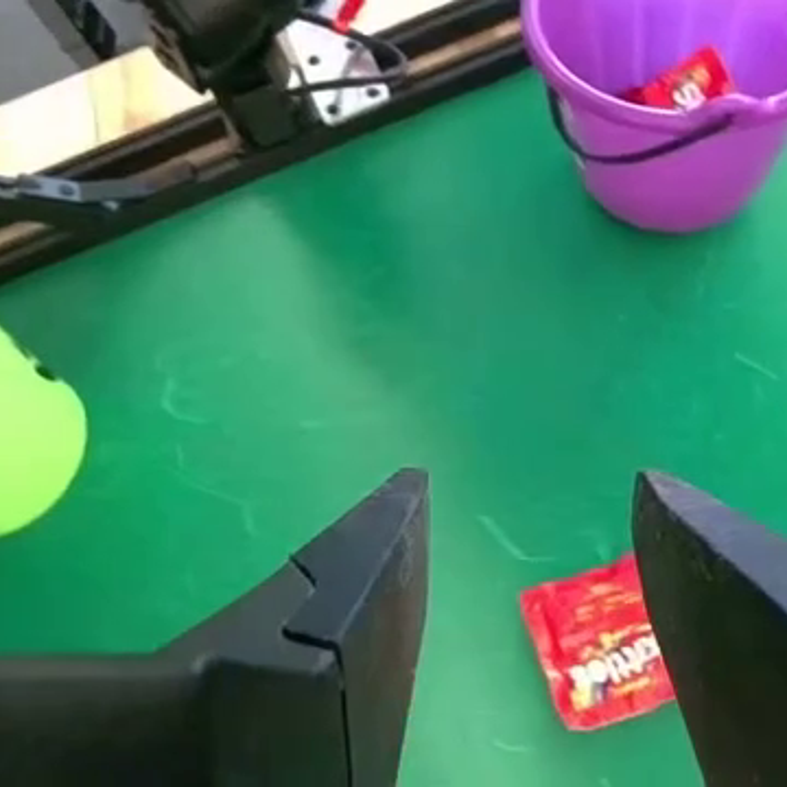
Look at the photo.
In terms of horizontal position, does the red candy sit left of the gripper?
Answer:
no
Judging by the picture, is the gripper right of the purple bucket at column 678, row 184 or left of it?
Answer:
left
Which vertical direction in the frame gets the purple bucket at column 678, row 184 over to the red candy?
Answer:
down
Can you tell me whether moving the gripper 30 cm forward would bring its fingertips beyond the red candy?
Answer:
yes
